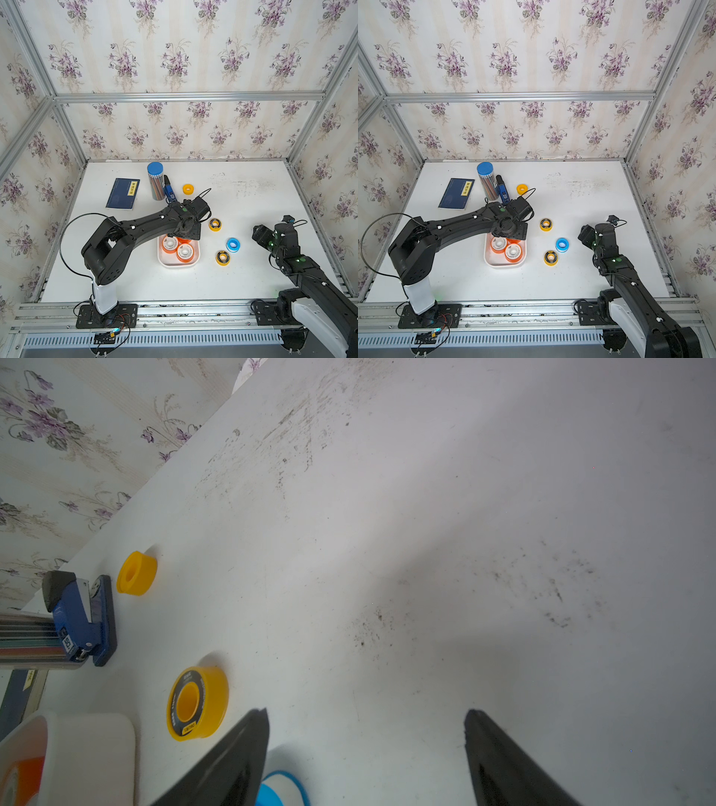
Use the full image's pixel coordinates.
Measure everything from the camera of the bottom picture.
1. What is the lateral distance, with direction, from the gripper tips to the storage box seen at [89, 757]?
Close to 23.5 cm to the left.
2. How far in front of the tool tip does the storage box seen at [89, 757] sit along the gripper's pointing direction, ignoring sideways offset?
6.5 cm ahead.
